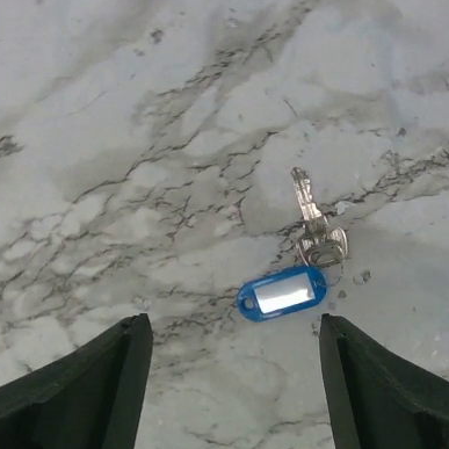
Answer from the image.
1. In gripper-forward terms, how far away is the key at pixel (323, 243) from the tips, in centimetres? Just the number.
7.9
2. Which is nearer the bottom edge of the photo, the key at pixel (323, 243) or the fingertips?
The fingertips
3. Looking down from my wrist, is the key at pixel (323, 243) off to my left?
No
